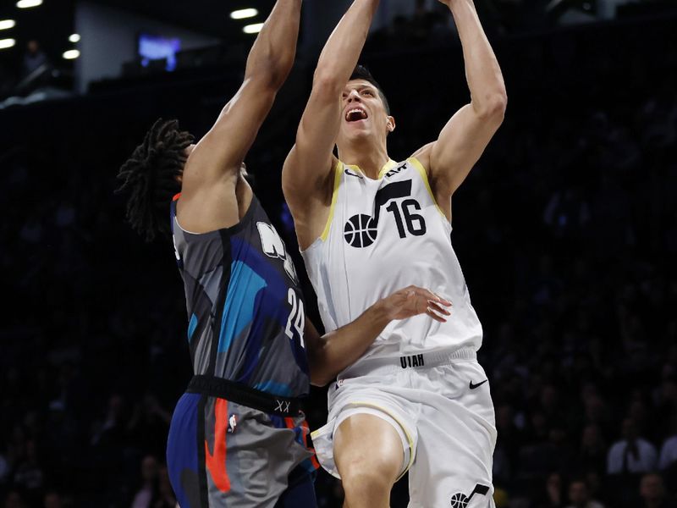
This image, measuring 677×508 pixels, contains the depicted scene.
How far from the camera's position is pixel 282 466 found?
3996 mm

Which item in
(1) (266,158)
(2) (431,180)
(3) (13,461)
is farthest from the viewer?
(1) (266,158)

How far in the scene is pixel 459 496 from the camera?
4336 millimetres

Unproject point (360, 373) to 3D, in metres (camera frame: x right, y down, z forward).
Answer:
(0.10, 0.52, 4.61)

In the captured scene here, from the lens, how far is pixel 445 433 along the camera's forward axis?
4414 mm

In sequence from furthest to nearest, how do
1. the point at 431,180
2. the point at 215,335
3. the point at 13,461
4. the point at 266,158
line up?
the point at 266,158 > the point at 13,461 > the point at 431,180 > the point at 215,335

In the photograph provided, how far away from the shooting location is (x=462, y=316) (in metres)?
4.67

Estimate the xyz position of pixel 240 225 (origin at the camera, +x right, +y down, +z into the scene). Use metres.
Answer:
(-0.38, -0.11, 4.13)

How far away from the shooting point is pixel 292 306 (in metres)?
4.17

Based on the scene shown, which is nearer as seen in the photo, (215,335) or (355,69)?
(215,335)

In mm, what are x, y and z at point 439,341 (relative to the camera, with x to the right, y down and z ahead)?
(432, 375, 4535)

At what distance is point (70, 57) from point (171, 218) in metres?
15.9

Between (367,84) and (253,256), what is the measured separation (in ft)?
4.38

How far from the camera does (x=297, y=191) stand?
4.72m

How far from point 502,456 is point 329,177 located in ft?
18.3

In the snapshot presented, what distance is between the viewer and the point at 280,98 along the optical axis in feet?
52.4

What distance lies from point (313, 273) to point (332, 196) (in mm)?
354

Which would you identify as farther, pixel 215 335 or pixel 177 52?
pixel 177 52

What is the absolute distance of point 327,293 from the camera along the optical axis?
4715 mm

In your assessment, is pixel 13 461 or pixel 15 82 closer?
pixel 13 461

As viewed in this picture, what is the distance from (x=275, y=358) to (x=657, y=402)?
6436mm

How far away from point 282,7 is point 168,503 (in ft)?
23.4

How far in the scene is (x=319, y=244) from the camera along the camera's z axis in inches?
185
